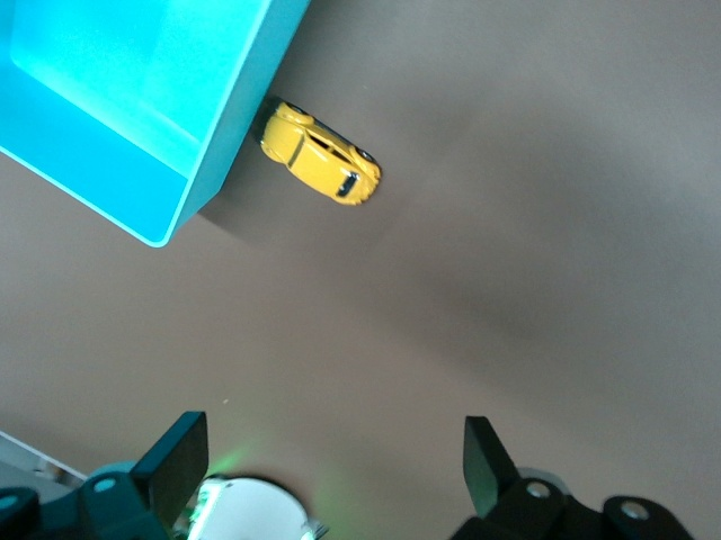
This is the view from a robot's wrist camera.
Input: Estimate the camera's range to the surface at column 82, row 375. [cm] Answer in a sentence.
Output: The depth of the surface at column 82, row 375 is 59.5 centimeters.
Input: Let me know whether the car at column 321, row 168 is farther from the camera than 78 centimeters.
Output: Nope
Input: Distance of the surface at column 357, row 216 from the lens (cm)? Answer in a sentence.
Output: The surface at column 357, row 216 is at a depth of 41.2 centimeters.
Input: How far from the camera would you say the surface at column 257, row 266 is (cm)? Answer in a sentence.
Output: Relative to the camera, the surface at column 257, row 266 sits at a depth of 45.9 centimeters.
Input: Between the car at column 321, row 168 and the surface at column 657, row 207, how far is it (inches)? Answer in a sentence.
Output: The surface at column 657, row 207 and the car at column 321, row 168 are 11.0 inches apart.
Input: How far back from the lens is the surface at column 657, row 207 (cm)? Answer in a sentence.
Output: From the lens, the surface at column 657, row 207 is about 35.8 centimeters away.
